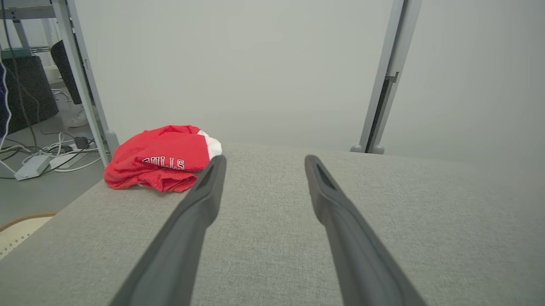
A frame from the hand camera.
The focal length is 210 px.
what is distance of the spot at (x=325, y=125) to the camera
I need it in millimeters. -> 761 mm
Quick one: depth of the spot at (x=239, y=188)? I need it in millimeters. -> 320 mm
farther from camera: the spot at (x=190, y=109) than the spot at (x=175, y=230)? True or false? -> true
